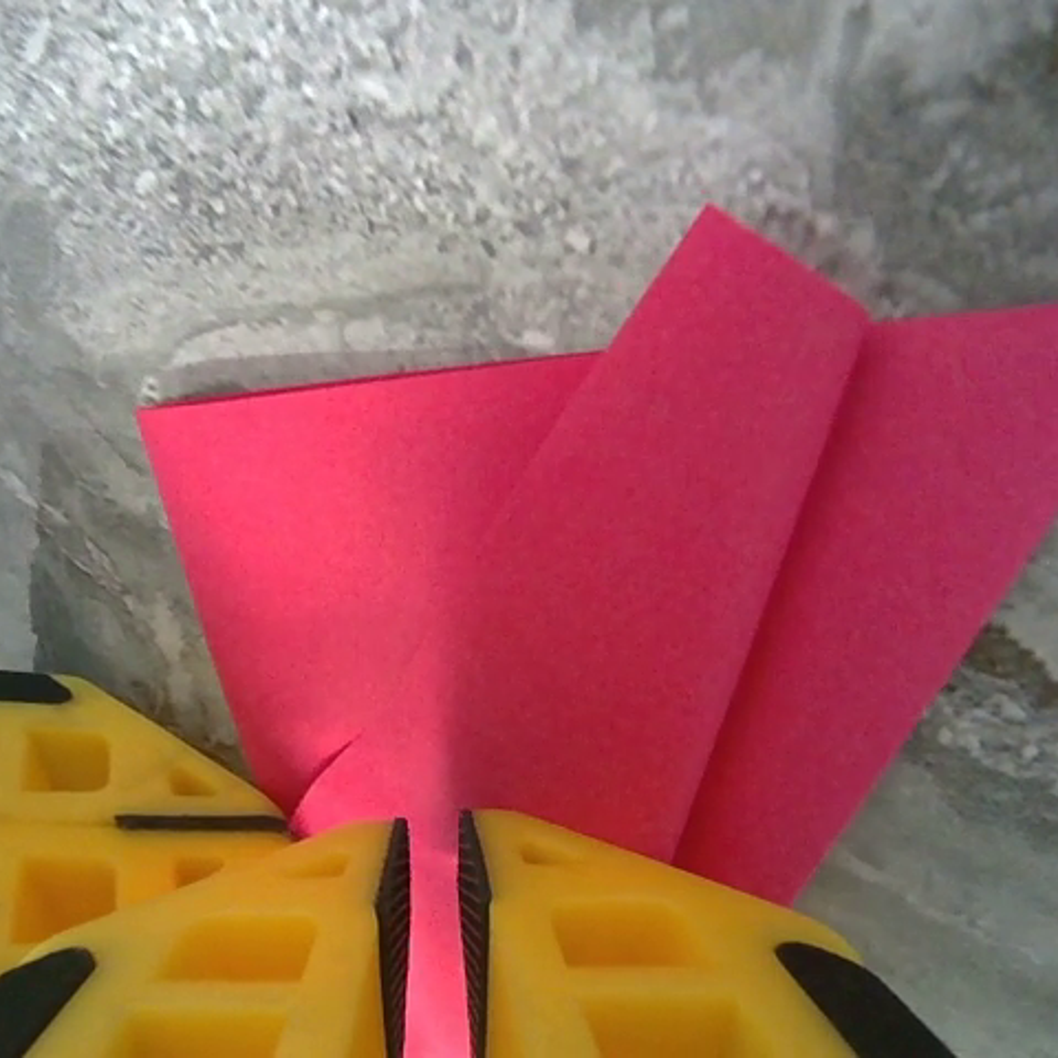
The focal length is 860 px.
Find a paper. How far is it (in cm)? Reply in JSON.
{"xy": [640, 594], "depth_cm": 7.6}
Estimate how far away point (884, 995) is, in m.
0.056
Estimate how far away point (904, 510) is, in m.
0.064
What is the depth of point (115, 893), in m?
0.097
